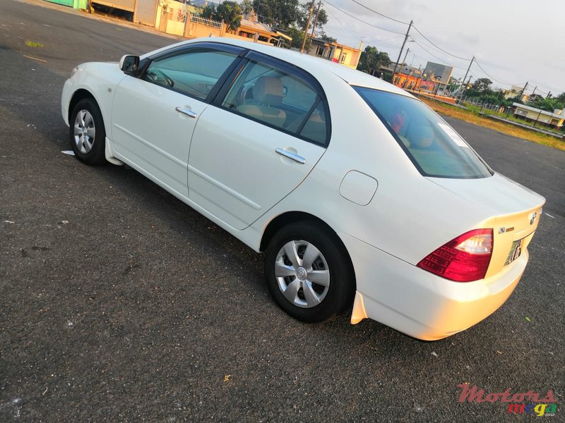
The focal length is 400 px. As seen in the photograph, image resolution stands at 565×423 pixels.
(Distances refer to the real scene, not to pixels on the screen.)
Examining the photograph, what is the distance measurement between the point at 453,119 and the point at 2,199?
2795 cm

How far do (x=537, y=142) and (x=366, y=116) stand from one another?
27.8 m

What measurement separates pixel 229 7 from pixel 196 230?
152ft

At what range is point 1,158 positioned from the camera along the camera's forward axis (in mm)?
4121

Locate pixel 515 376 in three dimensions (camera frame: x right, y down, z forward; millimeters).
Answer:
(1611, 1142, 2799)

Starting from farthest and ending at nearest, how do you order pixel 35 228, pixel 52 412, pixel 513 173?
1. pixel 513 173
2. pixel 35 228
3. pixel 52 412

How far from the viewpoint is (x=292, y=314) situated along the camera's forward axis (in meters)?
2.81

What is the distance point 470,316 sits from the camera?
89.7 inches

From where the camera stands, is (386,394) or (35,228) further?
(35,228)

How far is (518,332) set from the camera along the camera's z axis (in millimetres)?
3340

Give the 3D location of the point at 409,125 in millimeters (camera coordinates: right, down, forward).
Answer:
(884, -604, 2820)

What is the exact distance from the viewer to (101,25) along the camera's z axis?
24375 mm

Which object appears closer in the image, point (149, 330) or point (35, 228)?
point (149, 330)

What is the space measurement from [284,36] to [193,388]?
53723 millimetres

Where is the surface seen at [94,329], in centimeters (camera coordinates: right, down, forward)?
(-108, 68, 231)

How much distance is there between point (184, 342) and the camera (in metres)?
2.38

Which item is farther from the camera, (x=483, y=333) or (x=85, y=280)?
(x=483, y=333)

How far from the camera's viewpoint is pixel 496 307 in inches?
99.8

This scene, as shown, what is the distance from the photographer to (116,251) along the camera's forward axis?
309 cm

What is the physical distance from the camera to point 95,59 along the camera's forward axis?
11.8m

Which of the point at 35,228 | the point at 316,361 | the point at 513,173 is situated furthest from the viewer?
the point at 513,173

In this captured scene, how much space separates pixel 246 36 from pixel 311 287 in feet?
168

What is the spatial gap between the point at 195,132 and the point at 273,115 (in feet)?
2.28
